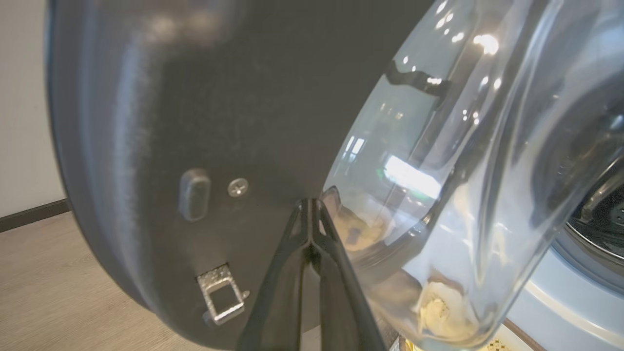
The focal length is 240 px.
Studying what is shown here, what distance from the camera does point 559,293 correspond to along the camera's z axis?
36.1 cm

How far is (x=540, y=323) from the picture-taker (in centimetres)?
38.9

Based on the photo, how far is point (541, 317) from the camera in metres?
0.385

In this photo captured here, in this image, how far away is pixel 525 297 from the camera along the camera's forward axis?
0.398m

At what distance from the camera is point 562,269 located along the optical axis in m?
0.354

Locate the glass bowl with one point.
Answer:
(438, 194)

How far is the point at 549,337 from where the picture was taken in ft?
1.255

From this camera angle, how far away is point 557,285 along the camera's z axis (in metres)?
0.363
